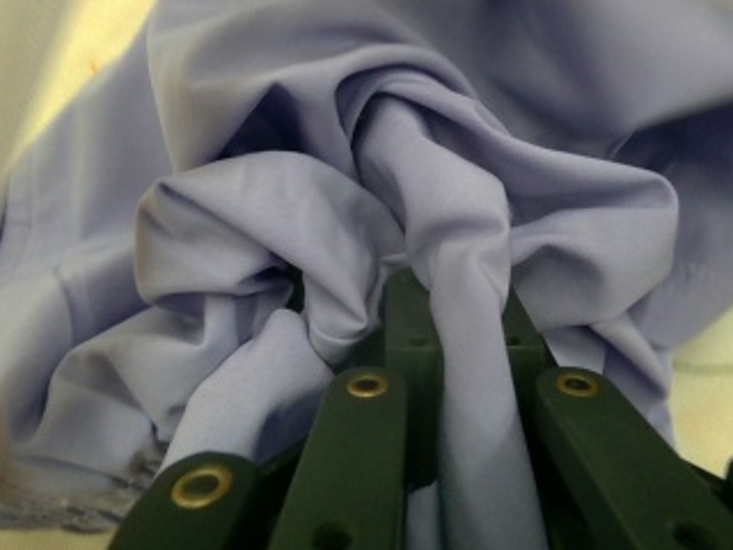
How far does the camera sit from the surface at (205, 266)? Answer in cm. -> It's roughly 9.7cm from the lens.
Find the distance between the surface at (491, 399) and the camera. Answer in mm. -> 71mm or so.
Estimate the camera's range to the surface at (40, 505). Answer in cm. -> The surface at (40, 505) sits about 11.4cm away.
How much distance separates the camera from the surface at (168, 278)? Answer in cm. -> 9.9cm, roughly.
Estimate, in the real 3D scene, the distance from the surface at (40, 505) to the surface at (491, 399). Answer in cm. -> I'd say 10.6cm.
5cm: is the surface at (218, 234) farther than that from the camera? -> yes
